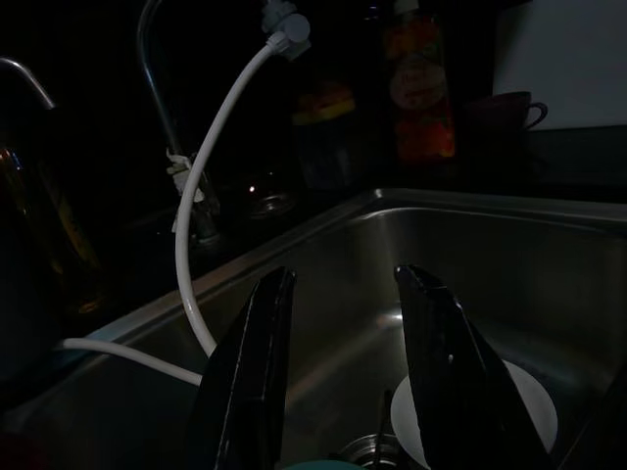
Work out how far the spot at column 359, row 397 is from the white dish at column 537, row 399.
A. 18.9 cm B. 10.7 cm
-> A
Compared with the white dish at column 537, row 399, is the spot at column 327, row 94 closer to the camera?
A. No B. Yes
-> A
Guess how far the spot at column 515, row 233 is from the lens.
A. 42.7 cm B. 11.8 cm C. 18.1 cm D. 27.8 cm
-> A
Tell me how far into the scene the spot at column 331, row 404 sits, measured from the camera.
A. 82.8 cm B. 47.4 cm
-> B
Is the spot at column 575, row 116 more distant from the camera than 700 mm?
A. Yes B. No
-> B
